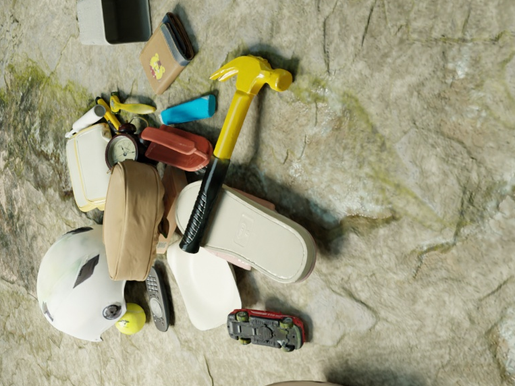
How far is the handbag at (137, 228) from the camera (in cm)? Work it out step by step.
Edge pixels: (139, 162), (123, 280)
Actual span across the line of sight: about 20.2 cm
Apparent span = sqrt((139 - 123)^2 + (280 - 162)^2) = 119 px
Focal length: about 620 px
Distance = focal length * actual span / apparent span = 620 * 20.2 / 119 = 105.2 cm
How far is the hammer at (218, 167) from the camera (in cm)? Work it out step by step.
Edge pixels: (284, 69), (183, 250)
Actual span across the line of sight: about 30.0 cm
Apparent span = sqrt((284 - 183)^2 + (250 - 69)^2) = 207 px
Distance = focal length * actual span / apparent span = 620 * 30.0 / 207 = 89.9 cm
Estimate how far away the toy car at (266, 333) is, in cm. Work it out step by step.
Edge pixels: (226, 322), (306, 336)
Actual span across the line of sight: about 12.1 cm
Apparent span = sqrt((306 - 226)^2 + (336 - 322)^2) = 81 px
Distance = focal length * actual span / apparent span = 620 * 12.1 / 81 = 92.6 cm
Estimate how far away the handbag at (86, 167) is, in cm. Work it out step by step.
Edge pixels: (89, 126), (89, 211)
Actual span across the line of sight: about 16.9 cm
Apparent span = 211 - 126 = 85 px
Distance = focal length * actual span / apparent span = 620 * 16.9 / 85 = 123.3 cm
